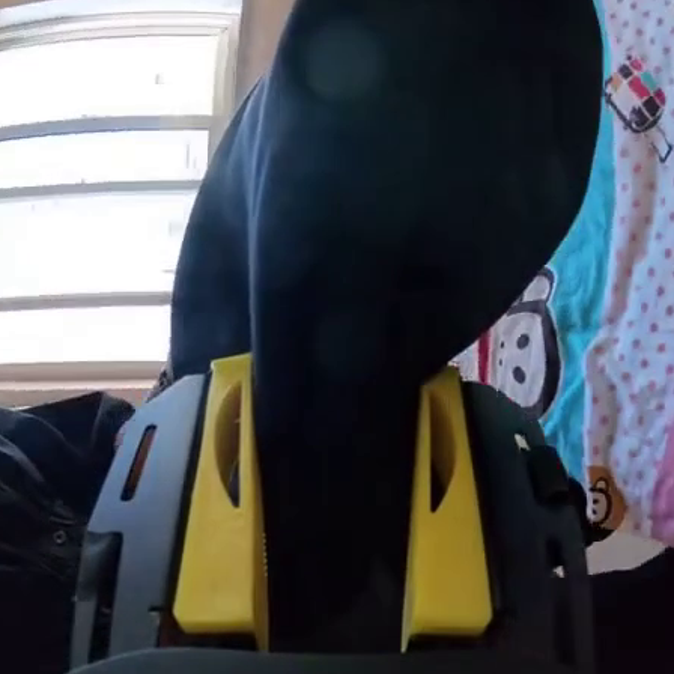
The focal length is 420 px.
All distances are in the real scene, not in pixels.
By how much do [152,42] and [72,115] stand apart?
1.605ft

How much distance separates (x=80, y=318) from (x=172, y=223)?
0.610 metres

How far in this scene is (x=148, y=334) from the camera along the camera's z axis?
5.972ft

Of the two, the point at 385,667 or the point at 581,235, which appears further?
the point at 581,235

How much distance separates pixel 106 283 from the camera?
1738mm

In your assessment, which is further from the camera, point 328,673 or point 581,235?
point 581,235

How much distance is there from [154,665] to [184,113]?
2.053 m

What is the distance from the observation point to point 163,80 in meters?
1.628

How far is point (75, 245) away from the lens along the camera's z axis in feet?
5.466

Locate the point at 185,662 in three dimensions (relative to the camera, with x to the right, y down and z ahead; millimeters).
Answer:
(-21, 44, 44)

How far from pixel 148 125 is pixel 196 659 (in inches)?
80.41

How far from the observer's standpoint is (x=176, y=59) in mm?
1625

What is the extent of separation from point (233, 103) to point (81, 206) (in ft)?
2.653

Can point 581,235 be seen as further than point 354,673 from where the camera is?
Yes

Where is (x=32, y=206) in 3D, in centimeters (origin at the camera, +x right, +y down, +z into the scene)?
(-137.0, -62.0, 157.0)

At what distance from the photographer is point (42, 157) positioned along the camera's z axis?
5.050 ft

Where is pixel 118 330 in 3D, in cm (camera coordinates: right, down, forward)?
(-100.8, -4.7, 178.4)

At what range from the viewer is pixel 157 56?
1.599 metres

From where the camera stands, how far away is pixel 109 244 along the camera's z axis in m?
1.709

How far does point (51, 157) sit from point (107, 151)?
0.887 feet

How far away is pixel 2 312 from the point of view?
1612 millimetres
